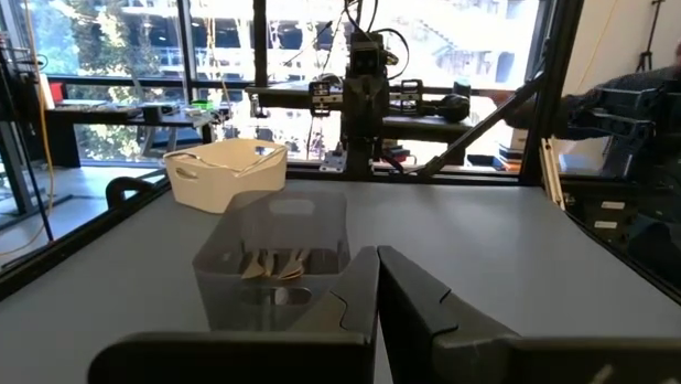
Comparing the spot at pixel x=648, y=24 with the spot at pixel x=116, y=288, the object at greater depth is the spot at pixel x=648, y=24.
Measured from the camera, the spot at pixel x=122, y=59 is 2.99 m away.
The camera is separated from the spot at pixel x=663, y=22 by 2.61 m.
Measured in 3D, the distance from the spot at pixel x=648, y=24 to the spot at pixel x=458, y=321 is 3.63 m.
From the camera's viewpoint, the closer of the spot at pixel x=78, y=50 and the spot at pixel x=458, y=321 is the spot at pixel x=458, y=321.
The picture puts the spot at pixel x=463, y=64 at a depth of 2.91 m.
